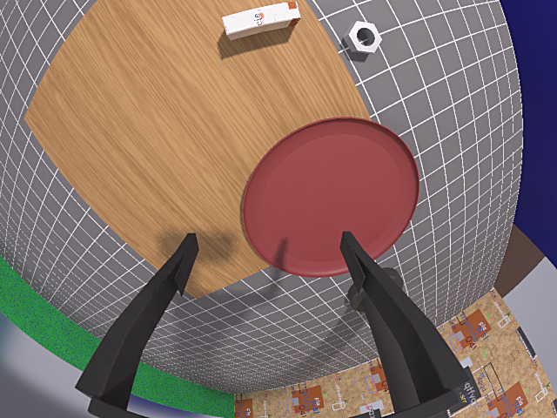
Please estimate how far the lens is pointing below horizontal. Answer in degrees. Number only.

57

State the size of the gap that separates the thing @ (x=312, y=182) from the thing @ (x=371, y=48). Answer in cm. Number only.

5.6

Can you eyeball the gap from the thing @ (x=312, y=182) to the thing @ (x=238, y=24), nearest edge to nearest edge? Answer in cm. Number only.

8.1

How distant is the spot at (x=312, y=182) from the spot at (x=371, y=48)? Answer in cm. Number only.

13.3

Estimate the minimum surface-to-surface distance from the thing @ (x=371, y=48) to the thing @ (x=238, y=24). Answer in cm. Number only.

4.0

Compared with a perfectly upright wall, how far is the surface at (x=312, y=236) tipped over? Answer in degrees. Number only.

90

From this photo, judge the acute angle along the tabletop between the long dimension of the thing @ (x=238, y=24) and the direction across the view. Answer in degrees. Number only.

14

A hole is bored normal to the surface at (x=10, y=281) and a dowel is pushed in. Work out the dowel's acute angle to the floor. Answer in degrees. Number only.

0

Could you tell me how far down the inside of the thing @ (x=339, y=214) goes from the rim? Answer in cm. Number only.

1.1

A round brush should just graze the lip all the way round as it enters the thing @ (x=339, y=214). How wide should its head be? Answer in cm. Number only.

19.0

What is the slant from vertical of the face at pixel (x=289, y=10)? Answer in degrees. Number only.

90

